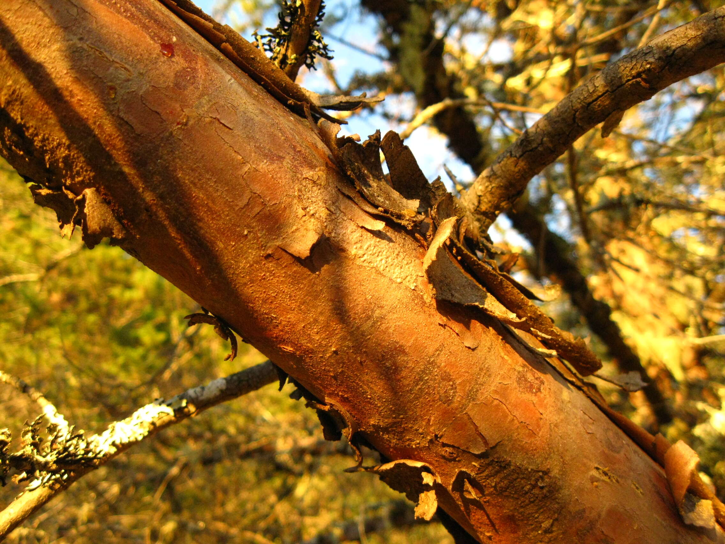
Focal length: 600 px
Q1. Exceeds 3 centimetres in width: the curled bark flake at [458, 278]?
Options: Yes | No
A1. No

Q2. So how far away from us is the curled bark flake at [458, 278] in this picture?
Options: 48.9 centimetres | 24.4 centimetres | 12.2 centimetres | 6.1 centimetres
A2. 24.4 centimetres

